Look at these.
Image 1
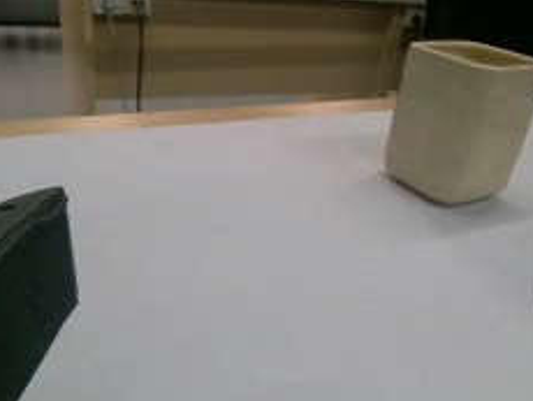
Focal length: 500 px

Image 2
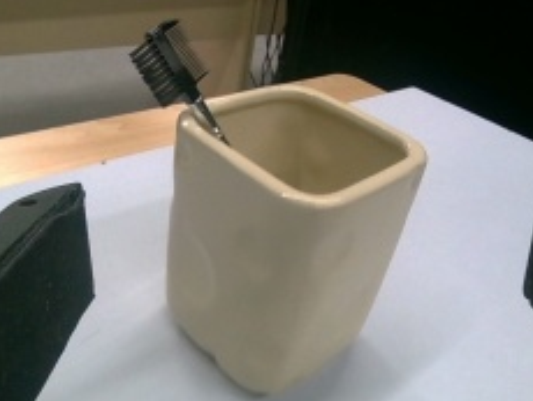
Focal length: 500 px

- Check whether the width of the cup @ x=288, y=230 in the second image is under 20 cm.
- yep
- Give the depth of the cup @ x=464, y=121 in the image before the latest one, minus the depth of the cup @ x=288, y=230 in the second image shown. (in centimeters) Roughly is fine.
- 18 cm
